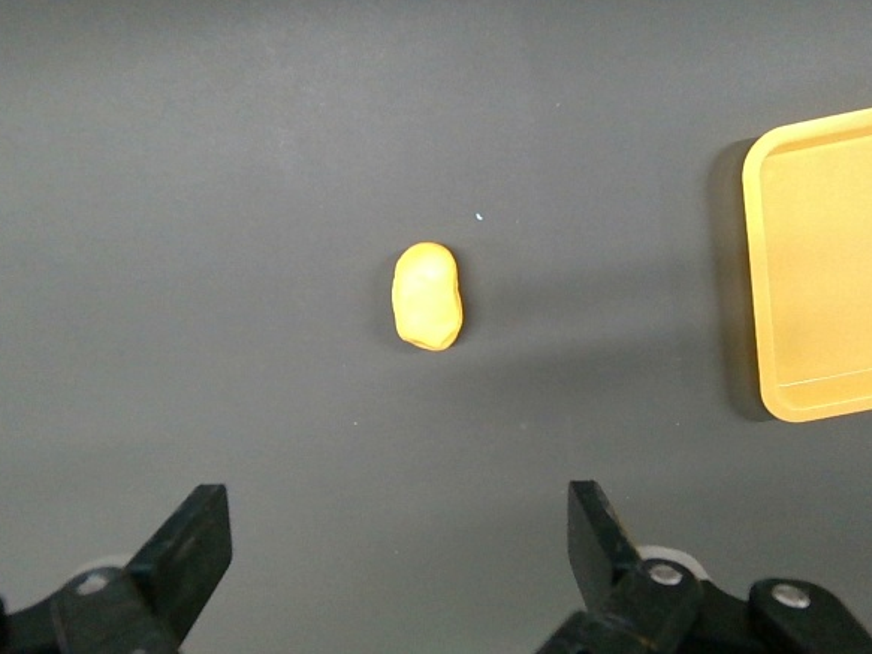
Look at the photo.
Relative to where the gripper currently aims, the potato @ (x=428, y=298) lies 0.3cm right and 3.6cm up.
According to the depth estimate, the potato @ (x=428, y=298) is 48.3cm from the camera.
